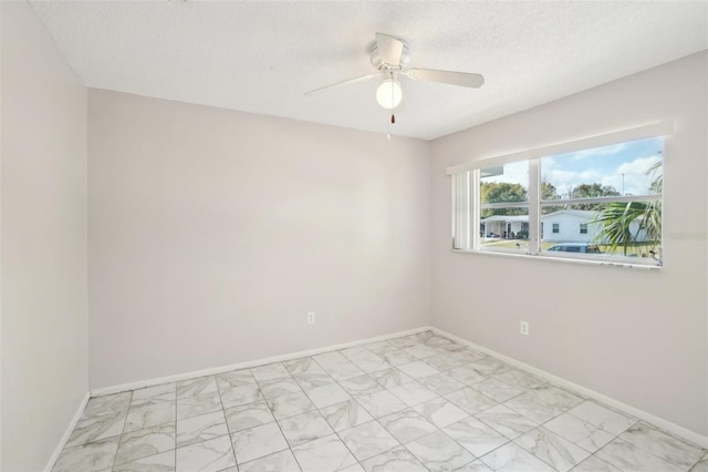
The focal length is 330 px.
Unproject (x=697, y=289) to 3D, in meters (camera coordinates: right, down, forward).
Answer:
(2.09, 0.33, 1.98)

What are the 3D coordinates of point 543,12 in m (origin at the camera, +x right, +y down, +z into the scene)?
(0.94, -1.11, 1.62)

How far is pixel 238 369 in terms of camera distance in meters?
2.98

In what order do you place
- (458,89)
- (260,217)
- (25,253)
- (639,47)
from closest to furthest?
(25,253) → (639,47) → (458,89) → (260,217)

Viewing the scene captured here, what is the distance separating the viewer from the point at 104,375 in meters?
2.54

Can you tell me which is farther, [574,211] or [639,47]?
[574,211]

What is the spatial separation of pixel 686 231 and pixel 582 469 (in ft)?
5.12

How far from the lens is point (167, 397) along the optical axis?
2.51m

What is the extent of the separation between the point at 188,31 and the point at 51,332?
1.84 meters

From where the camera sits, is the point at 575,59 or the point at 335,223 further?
the point at 335,223

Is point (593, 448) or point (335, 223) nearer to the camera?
point (593, 448)

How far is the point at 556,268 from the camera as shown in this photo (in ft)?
8.97

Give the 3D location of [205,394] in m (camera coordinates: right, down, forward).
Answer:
(-1.16, 1.24, 2.55)

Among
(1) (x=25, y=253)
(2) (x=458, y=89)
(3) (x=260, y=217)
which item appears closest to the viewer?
(1) (x=25, y=253)

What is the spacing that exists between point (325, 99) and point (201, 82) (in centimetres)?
94

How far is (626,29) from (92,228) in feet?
12.1

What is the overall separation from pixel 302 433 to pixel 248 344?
1.20m

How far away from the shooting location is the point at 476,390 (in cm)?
262

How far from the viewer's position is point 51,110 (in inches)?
73.1

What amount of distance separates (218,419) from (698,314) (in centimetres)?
313

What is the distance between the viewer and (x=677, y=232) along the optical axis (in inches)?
81.1

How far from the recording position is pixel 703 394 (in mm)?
1965

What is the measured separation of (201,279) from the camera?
285cm
